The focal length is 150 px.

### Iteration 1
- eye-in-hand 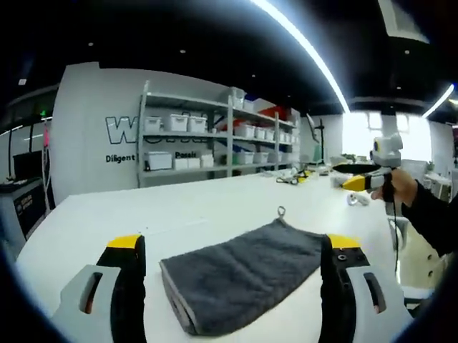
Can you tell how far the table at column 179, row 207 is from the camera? Depth: 0.575 m.
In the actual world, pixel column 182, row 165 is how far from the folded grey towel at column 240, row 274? My estimate is 2.298 m.
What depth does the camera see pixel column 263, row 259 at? It's 0.244 m away.
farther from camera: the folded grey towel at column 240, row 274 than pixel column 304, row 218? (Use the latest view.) no

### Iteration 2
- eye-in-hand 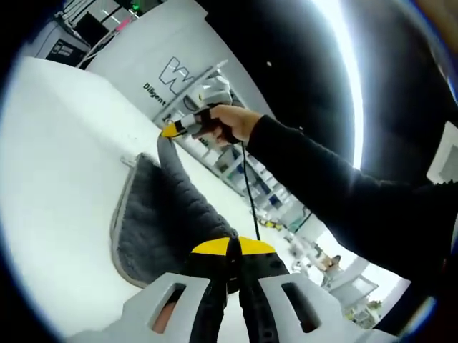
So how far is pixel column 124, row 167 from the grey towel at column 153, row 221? Roughly 0.134 m in a straight line.
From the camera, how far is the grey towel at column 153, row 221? 0.182 m.
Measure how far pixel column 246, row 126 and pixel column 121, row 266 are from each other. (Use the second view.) Around 0.303 m, point to point.
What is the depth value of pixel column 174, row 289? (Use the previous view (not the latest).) It's 0.166 m away.
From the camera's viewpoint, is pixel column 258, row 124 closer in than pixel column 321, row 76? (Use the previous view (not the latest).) no
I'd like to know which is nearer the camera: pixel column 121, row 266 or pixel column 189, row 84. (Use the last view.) Pixel column 121, row 266 is closer to the camera.
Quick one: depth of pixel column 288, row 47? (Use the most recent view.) About 1.647 m.
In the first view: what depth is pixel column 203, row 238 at It's roughly 0.358 m from the lens.
